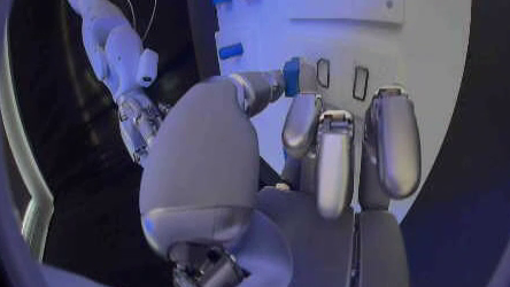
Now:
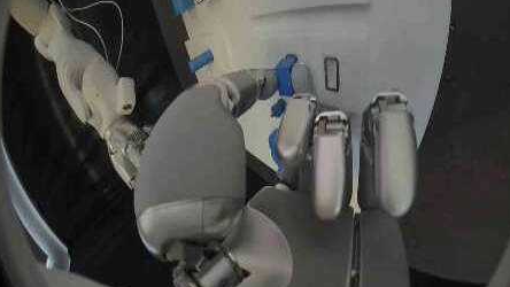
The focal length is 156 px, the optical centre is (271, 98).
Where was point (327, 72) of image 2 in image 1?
[357, 81]
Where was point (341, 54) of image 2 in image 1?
[372, 66]
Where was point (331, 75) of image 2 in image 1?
[360, 84]
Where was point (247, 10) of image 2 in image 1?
[288, 12]
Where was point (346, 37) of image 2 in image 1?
[377, 51]
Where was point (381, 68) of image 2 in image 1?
[405, 84]
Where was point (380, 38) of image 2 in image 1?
[407, 57]
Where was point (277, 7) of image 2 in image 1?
[318, 14]
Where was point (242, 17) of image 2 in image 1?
[281, 18]
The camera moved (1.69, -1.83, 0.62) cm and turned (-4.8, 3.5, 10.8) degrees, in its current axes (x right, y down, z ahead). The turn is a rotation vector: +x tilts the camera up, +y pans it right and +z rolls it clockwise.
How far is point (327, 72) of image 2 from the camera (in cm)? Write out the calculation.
Same point in image 1: (357, 81)
Lens distortion: too large to triangulate
Depth ~ 11.8 cm
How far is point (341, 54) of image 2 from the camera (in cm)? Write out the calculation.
Same point in image 1: (372, 66)
Lens distortion: too large to triangulate
Depth ~ 10.5 cm
